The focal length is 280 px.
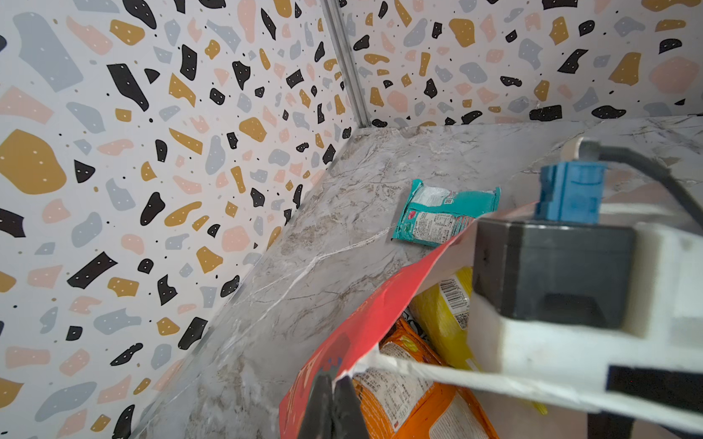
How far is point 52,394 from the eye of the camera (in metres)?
0.341

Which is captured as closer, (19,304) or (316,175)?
(19,304)

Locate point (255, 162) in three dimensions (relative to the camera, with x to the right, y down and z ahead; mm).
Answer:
(-195, -106, 559)

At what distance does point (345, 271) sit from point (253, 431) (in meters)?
0.249

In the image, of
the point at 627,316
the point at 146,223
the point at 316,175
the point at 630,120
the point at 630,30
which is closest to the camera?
the point at 627,316

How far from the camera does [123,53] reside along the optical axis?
0.363 meters

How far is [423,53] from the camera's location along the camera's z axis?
64.9 centimetres

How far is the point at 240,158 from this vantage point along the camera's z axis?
0.529 m

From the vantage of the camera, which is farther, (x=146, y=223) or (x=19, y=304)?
(x=146, y=223)

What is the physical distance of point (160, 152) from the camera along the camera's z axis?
1.362 ft

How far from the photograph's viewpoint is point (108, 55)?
13.80 inches

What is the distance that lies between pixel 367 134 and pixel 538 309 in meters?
0.726

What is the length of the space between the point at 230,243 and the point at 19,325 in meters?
0.287

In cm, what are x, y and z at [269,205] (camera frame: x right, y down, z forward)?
(-18.0, -2.6, 60.4)

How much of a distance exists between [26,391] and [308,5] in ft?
2.463

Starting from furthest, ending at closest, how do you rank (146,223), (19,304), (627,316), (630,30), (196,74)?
1. (630,30)
2. (196,74)
3. (146,223)
4. (19,304)
5. (627,316)

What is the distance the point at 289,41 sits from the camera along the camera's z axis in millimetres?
582

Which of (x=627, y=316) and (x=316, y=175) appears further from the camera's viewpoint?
(x=316, y=175)

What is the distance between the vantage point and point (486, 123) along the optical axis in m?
0.681

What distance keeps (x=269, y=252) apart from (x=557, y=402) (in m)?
0.546

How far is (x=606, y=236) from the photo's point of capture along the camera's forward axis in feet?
0.295

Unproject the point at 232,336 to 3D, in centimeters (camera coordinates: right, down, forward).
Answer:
(-20.2, 18.6, 46.2)

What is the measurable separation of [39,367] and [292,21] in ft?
2.175
